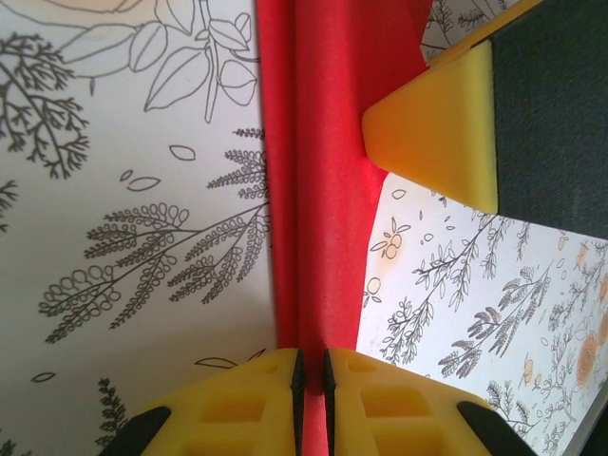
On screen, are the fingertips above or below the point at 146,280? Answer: Below
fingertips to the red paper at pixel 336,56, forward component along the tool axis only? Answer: 32 millimeters
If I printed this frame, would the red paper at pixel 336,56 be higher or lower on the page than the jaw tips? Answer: Higher
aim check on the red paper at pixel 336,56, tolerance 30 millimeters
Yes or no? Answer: No
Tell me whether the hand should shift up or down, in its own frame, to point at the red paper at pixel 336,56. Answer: Up
